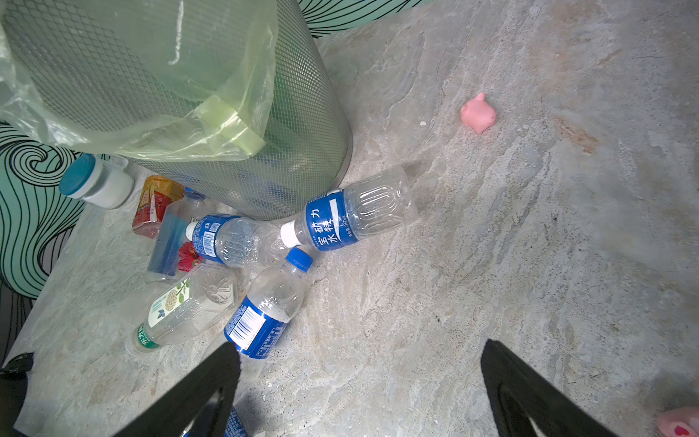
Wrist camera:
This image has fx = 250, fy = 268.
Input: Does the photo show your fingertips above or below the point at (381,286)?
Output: The fingertips appear below the point at (381,286) in the photo.
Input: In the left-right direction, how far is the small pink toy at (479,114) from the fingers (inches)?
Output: 6 inches right, roughly.
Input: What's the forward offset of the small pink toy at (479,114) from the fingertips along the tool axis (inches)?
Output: It's 10 inches.
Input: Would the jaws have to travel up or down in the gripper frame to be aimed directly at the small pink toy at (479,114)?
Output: You'd move up.
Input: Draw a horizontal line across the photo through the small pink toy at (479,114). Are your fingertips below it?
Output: Yes.
